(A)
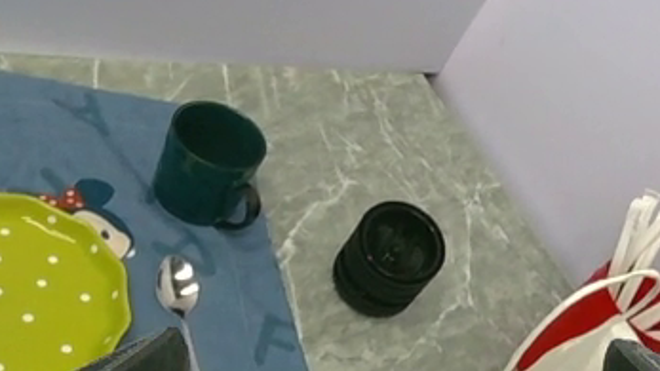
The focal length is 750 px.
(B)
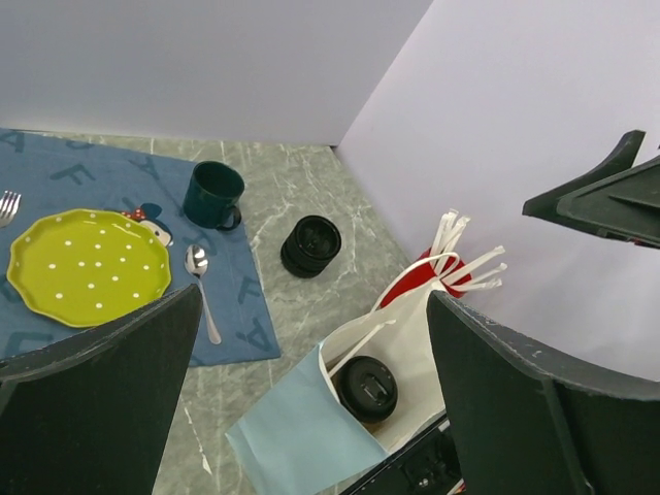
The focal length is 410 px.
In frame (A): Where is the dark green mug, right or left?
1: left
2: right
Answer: 1: left
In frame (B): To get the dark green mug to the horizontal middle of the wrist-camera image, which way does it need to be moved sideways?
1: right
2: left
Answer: 1: right
